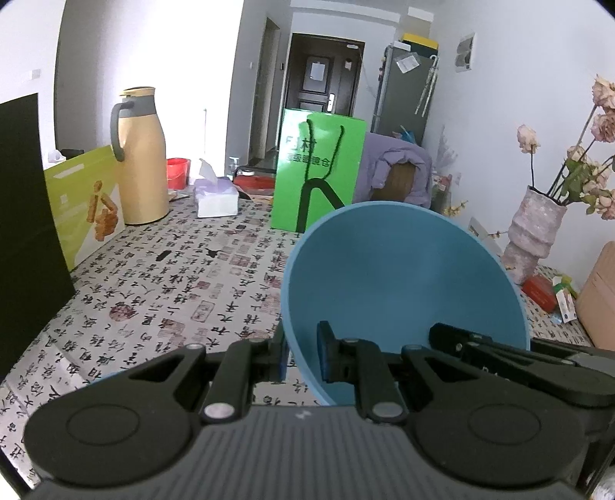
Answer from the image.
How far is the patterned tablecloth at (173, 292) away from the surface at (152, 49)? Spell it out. Three hundred thirty-six centimetres
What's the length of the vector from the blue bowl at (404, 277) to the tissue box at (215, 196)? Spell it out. Fifty-eight centimetres
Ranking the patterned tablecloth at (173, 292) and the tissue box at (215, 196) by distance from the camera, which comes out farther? The tissue box
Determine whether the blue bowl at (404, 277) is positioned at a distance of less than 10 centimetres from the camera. No
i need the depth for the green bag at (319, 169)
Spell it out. Sixty-two centimetres
